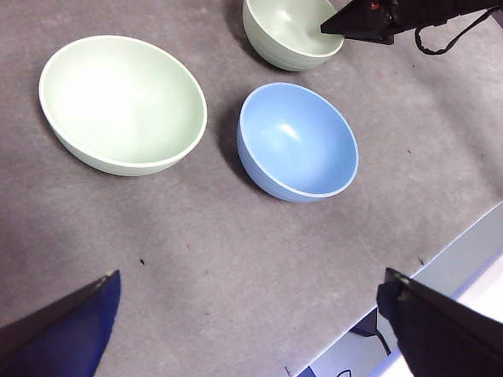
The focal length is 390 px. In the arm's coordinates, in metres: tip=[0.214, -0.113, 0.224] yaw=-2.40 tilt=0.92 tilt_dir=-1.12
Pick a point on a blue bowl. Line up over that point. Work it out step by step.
Blue bowl: pixel (298, 148)
Going straight down, the gripper lands at: (158, 373)
Offset right in the image ~ 0.132 m
Offset up in the image ~ 0.242 m
Image right, in the arm's axes = (cos(yaw), sin(yaw)) = (cos(-2.40), sin(-2.40)) = (-0.737, -0.675)
Image up, in the arm's axes = (-sin(yaw), cos(yaw)) = (0.675, -0.737)
Move = offset right * image right + offset up * image up = 0.132 * (-0.737, -0.675) + 0.242 * (0.675, -0.737) = (0.066, -0.267) m
Goal = tip + move = (0.214, -0.113) + (0.066, -0.267) = (0.280, -0.380) m
Distance to move = sqrt(0.066**2 + (-0.267)**2) = 0.275 m
Lined up before the move (within 0.02 m)? 0.275 >= 0.02, so no
